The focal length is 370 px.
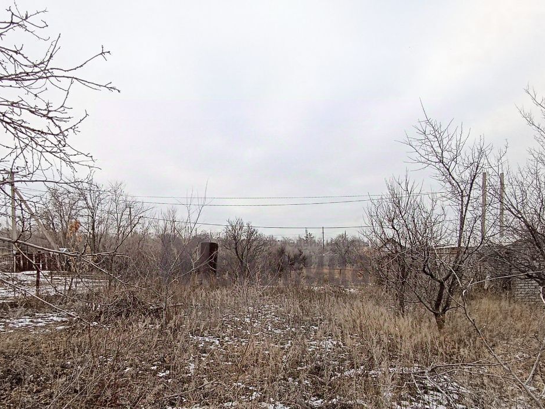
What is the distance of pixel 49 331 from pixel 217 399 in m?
3.92

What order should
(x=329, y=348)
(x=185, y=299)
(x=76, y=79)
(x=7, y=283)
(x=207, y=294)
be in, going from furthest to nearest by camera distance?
(x=207, y=294) → (x=185, y=299) → (x=329, y=348) → (x=76, y=79) → (x=7, y=283)

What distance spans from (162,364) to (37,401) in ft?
5.12

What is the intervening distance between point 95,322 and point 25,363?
132 centimetres

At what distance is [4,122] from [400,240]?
6333 millimetres

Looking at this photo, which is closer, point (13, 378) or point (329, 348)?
point (13, 378)

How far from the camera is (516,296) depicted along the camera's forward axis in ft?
34.3

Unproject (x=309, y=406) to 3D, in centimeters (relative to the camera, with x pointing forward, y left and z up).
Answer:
(385, -38, -208)

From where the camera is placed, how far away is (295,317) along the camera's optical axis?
8.09m

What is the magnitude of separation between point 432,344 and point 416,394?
1751 millimetres

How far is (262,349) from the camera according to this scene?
544 cm

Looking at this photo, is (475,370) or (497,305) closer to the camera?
(475,370)

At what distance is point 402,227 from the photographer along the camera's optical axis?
7.01 metres

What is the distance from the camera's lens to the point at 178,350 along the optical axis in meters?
5.22

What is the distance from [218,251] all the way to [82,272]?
1249 cm

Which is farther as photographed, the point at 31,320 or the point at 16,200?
the point at 31,320

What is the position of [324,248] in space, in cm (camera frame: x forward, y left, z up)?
(5085, -715, -600)

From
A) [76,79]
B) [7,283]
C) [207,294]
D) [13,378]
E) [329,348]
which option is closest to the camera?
[7,283]

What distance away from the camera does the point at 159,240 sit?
8358mm

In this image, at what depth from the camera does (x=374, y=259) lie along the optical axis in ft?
26.3

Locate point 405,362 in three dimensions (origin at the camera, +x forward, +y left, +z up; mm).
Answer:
(4891, -1747, -2073)

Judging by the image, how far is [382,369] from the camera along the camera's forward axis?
177 inches

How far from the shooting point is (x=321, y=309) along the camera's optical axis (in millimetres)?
8523
